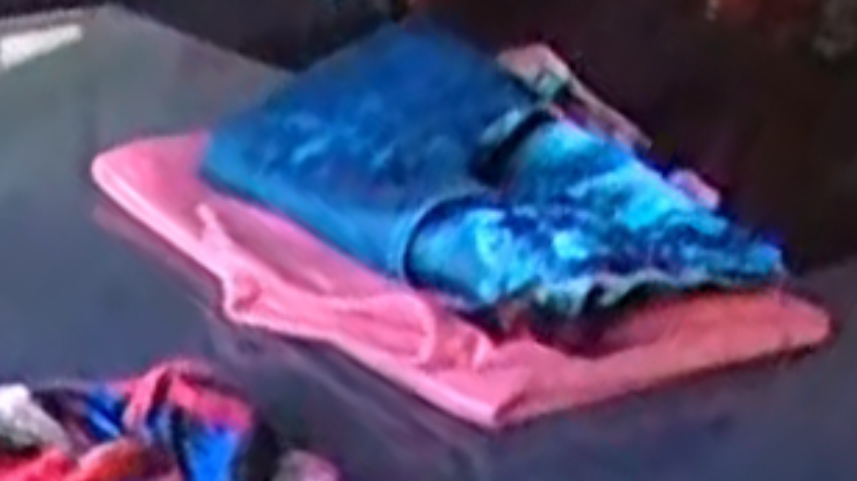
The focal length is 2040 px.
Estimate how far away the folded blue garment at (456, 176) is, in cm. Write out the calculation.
Edges: (326, 57), (764, 287)
Actual size ~ 18.4 cm
Apparent size = sqrt((764 - 326)**2 + (287 - 57)**2) = 495 px
Distance = focal length * actual size / apparent size = 2040 * 18.4 / 495 = 75.8 cm
